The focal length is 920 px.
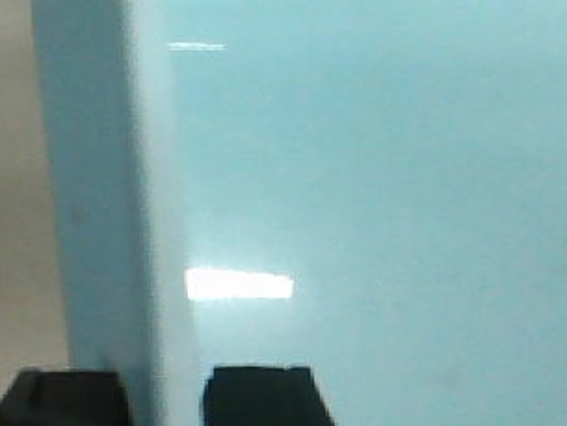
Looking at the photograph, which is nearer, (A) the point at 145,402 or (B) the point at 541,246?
(A) the point at 145,402

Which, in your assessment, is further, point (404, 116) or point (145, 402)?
point (404, 116)

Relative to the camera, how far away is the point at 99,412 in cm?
9.8

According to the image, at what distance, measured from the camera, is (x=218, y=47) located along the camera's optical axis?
0.676ft

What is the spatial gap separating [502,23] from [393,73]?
3.2 centimetres

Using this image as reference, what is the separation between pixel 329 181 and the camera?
203mm

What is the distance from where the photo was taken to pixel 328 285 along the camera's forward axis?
19.9cm

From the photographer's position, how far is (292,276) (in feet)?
0.648

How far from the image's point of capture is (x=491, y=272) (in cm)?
20.9

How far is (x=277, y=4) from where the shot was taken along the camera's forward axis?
0.213m

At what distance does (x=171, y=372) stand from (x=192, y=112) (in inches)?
4.58

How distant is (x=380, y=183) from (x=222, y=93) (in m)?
0.040

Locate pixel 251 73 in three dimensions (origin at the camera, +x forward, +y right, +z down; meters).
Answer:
(0.205, -0.007, -0.031)

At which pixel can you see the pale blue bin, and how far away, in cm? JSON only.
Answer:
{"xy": [467, 229], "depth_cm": 20.9}

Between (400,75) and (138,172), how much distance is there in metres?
0.126

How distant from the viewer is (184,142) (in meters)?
0.195

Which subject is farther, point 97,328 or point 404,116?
point 404,116

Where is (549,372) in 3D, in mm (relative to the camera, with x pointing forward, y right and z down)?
(209, 56, 34)
